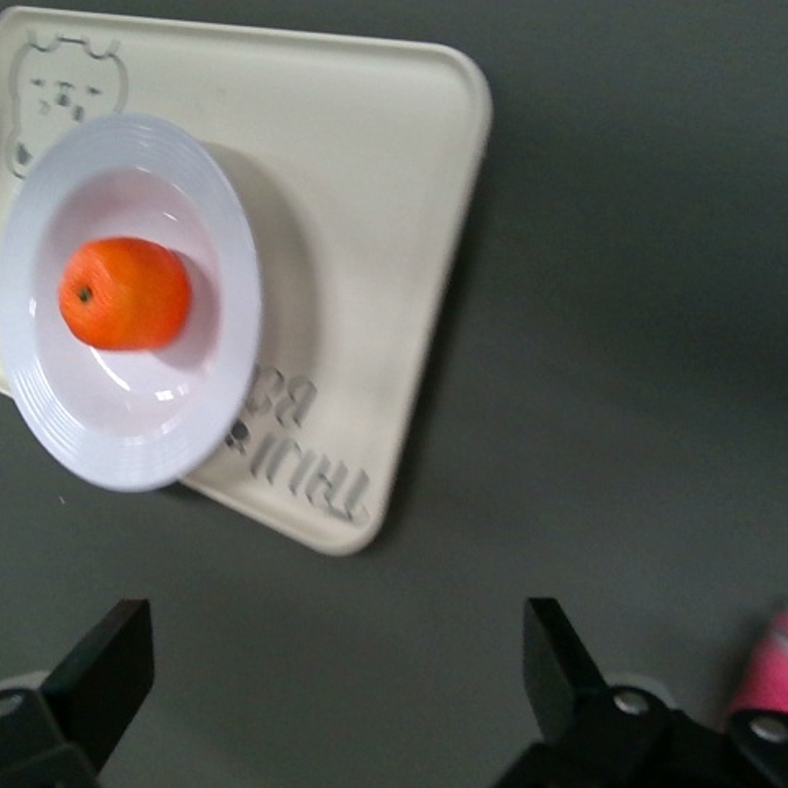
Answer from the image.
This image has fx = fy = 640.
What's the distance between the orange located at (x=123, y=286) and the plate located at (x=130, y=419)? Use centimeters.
Looks like 9.8 centimeters.
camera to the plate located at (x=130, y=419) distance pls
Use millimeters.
About 407 millimeters.
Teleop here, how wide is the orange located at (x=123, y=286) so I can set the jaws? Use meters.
Around 0.073 meters, I'd say.
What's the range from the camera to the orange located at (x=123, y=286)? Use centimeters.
About 34.8 centimeters.
